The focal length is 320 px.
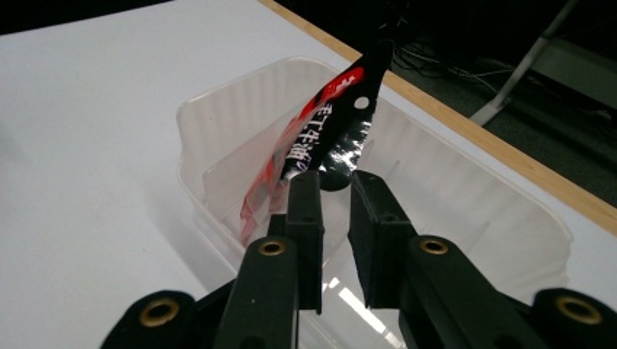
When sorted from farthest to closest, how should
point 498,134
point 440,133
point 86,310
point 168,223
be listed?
point 498,134
point 440,133
point 168,223
point 86,310

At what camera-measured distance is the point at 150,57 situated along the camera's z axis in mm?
389

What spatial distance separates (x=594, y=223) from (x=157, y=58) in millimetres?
517

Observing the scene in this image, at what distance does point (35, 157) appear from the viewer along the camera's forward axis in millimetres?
277

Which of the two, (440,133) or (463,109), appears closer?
(440,133)

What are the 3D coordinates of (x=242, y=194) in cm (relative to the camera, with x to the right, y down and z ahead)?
(-5.3, 1.6, 25.8)

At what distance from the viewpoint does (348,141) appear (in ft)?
0.45

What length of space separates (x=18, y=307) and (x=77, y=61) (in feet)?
0.92

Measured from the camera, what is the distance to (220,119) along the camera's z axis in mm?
240

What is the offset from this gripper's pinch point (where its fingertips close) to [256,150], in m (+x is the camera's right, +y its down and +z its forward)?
(-0.049, -0.025, 0.135)

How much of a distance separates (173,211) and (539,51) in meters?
1.60

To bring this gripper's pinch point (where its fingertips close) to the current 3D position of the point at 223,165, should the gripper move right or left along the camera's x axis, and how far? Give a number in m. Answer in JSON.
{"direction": "left", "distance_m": 0.069}

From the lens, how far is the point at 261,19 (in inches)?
19.05

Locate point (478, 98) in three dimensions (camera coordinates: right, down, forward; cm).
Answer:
(90.2, -40.4, 166.9)

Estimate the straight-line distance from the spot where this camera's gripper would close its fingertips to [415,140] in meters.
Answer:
0.15

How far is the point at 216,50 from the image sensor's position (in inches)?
16.43

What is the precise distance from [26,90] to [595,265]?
1.906 ft

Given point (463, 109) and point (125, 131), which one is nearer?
point (125, 131)

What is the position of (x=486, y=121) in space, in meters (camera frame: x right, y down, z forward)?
(0.856, -0.253, 1.506)

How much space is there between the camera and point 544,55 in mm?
1331

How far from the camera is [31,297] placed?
0.21 meters

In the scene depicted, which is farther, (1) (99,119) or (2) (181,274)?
(1) (99,119)

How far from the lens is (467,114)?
1570mm

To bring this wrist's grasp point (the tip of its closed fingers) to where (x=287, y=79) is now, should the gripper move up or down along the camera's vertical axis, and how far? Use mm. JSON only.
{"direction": "up", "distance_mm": 88}

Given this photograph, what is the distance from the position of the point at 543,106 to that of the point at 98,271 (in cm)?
204.8

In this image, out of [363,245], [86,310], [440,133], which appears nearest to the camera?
[363,245]

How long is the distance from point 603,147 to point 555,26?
0.69 metres
